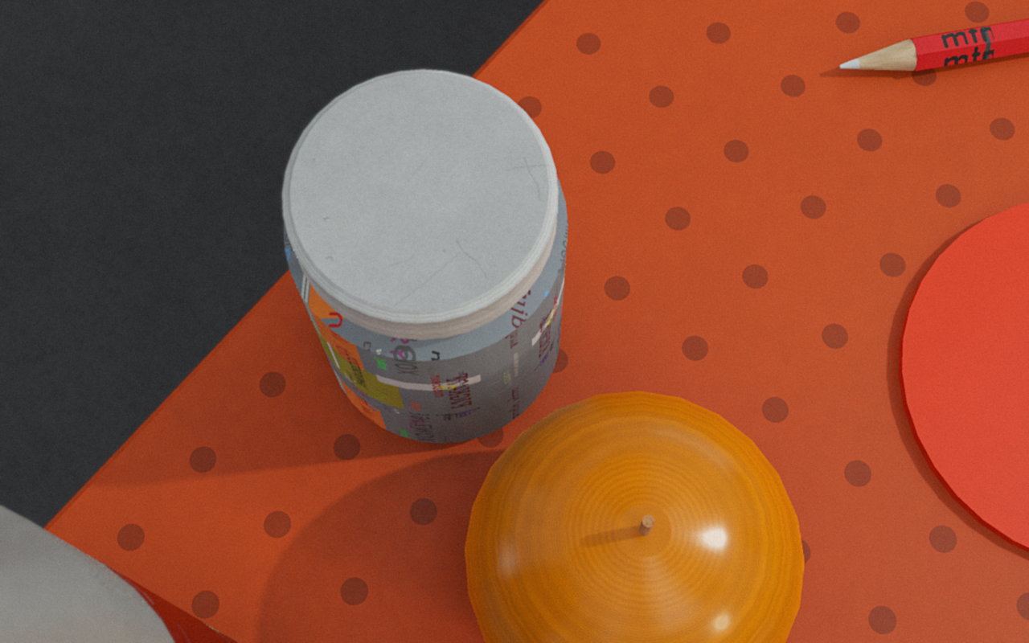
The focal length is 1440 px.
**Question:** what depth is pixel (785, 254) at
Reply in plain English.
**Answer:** The image puts pixel (785, 254) at a depth of 405 millimeters.

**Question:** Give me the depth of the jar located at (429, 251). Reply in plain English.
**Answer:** From the lens, the jar located at (429, 251) is about 299 millimeters away.

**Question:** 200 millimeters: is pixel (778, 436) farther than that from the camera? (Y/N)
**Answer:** Y

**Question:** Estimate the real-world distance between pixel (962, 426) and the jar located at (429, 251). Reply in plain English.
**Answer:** Pixel (962, 426) and the jar located at (429, 251) are 166 millimeters apart.

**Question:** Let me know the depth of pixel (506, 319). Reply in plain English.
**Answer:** The depth of pixel (506, 319) is 313 millimeters.

